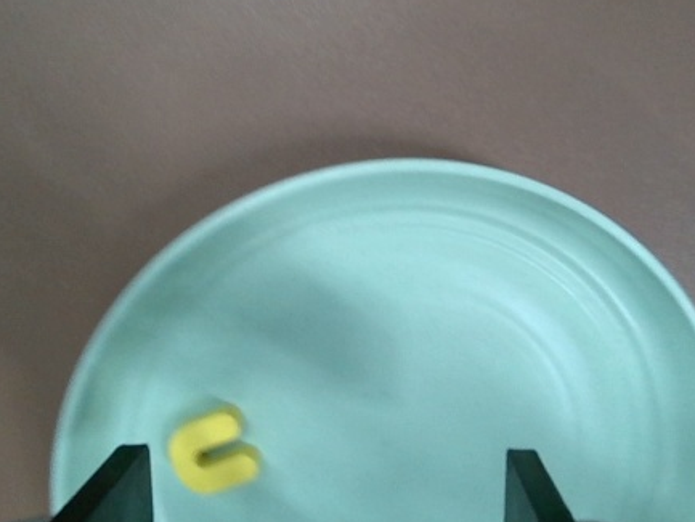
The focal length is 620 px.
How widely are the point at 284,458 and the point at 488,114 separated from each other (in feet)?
0.411

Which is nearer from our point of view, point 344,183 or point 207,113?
point 344,183

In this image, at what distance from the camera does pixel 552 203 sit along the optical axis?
168 mm

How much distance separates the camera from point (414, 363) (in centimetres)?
19.6

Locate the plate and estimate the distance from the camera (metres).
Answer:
(499, 285), 0.191 metres

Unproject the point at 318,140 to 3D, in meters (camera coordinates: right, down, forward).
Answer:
(-0.009, -0.037, 0.188)

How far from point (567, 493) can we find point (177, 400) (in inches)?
5.11

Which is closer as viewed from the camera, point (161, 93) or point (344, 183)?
point (344, 183)

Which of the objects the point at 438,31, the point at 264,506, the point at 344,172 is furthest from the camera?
the point at 264,506

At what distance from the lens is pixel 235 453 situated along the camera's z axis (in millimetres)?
199

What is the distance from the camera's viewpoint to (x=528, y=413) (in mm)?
199

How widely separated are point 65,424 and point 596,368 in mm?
157

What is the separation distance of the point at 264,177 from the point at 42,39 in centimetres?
7.5

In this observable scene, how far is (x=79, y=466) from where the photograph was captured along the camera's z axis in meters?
0.182

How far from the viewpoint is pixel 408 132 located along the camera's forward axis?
0.617ft

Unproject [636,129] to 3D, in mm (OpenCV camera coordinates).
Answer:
(91, -41, 189)

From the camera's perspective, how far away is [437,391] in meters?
0.198

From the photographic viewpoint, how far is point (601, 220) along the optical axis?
16.7 cm
